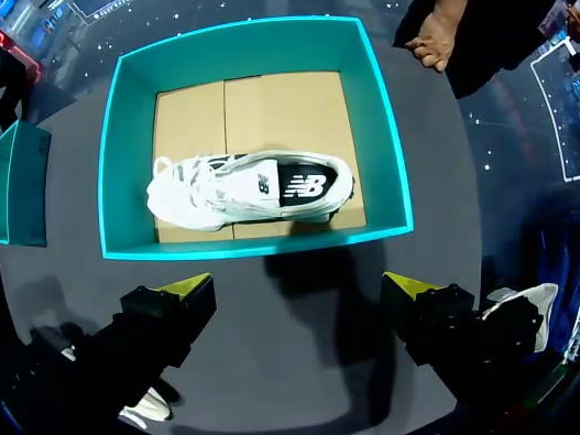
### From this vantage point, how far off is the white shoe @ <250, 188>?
About 257 millimetres

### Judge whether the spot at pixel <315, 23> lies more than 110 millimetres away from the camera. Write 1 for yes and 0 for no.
1

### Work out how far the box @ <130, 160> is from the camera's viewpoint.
About 289 millimetres

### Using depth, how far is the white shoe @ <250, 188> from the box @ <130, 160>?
About 210 millimetres

